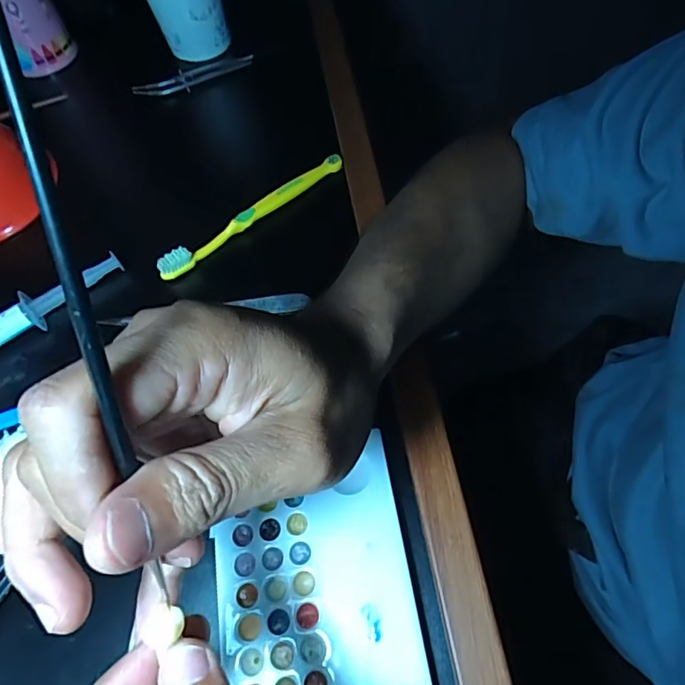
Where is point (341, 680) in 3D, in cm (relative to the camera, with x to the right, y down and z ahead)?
(0.0, 15.1, 23.5)

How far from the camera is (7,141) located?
38.9 cm

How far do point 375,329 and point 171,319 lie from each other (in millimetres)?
92

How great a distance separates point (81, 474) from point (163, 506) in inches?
0.81

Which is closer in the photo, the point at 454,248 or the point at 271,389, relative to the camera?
the point at 271,389

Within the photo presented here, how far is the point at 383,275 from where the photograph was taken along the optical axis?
23.9 centimetres

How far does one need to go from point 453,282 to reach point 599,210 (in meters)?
0.107

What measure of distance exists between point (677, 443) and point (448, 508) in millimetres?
185

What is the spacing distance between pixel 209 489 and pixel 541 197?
28.2 centimetres

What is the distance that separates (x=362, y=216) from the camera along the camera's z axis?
1.183ft

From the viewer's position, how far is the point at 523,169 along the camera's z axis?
1.083ft

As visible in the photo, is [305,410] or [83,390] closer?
[83,390]

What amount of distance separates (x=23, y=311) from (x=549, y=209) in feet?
1.130

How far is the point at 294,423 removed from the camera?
6.28 inches

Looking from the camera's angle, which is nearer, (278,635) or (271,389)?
(271,389)

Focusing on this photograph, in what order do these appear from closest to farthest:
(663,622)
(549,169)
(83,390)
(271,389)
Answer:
(83,390), (271,389), (549,169), (663,622)

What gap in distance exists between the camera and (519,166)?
32.7 cm

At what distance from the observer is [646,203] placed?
0.286m

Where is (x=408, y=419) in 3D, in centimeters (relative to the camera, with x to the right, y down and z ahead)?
(3.7, 4.3, 28.8)

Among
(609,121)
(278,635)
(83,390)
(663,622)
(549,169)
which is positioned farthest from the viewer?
(663,622)

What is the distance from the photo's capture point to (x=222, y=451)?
14.8 centimetres

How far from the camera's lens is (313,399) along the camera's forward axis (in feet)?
0.546

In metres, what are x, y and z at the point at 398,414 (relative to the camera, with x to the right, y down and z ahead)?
(0.031, 0.040, 0.288)
